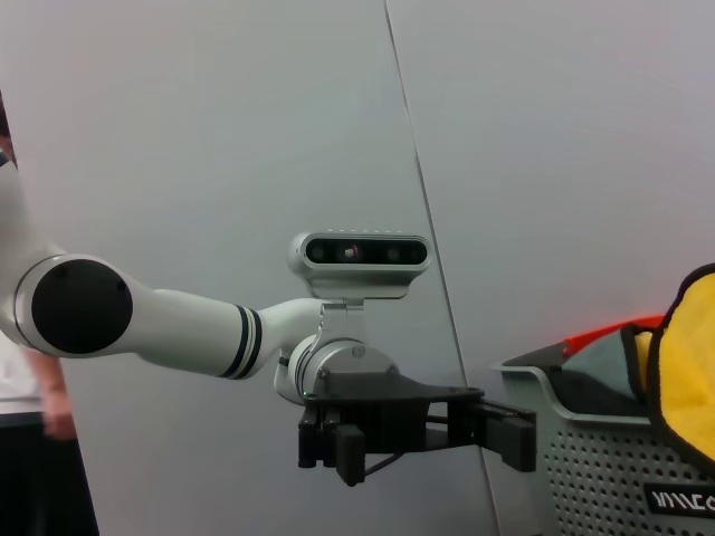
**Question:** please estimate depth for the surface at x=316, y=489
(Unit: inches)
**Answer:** Estimated at 27.4in.

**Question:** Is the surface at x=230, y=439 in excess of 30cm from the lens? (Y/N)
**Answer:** Y

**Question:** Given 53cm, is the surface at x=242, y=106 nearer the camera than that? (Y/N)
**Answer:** N

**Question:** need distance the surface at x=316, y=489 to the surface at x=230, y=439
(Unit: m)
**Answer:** 0.102m

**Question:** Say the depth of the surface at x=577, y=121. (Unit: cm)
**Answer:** Maybe 69.9cm.

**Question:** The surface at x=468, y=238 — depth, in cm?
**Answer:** Close to 70.2cm.

